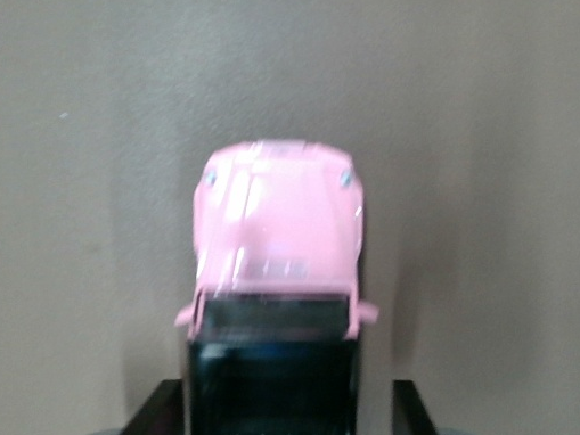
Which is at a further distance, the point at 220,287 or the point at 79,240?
the point at 79,240

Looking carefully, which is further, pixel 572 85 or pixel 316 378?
pixel 572 85

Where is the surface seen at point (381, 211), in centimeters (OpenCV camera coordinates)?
(3.3, -0.2, 16.0)

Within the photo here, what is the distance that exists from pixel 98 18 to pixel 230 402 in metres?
0.14

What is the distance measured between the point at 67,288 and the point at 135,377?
1.61 inches

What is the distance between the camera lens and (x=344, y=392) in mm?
126

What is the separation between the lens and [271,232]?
0.14 m

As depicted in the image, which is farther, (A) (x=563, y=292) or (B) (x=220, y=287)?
(A) (x=563, y=292)

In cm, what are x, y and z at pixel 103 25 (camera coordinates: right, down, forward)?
(-6.5, -6.7, 15.9)

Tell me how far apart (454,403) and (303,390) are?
0.07 meters

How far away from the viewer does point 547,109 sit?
15.5 centimetres

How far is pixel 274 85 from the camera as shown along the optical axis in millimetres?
158

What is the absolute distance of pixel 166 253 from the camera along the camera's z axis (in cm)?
16.3

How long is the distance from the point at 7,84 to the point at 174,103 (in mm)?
58

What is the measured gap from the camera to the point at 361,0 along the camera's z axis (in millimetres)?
155

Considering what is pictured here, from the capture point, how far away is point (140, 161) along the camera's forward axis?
16.1 cm

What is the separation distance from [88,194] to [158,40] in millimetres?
60

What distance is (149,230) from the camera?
162mm

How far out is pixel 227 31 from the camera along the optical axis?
0.16 meters

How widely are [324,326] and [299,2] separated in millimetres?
111

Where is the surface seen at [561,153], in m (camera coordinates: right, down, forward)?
(0.099, -0.024, 0.156)
